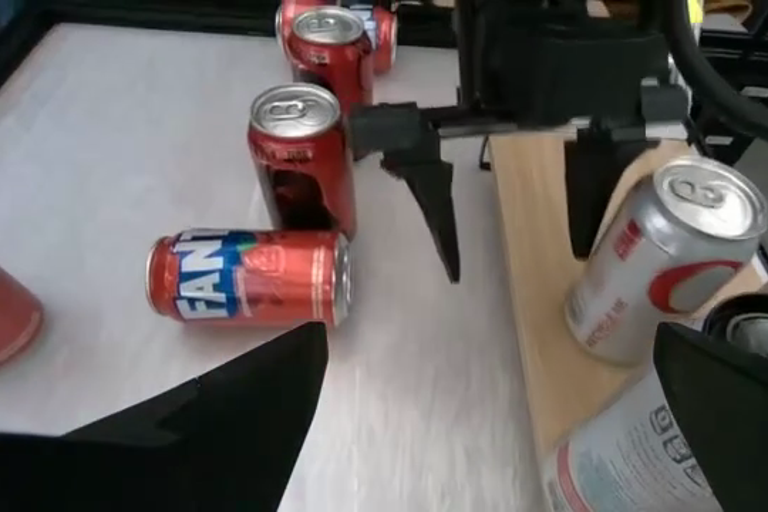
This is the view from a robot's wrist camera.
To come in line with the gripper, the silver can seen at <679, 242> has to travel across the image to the left.
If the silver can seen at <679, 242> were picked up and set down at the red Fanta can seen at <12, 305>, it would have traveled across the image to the left.
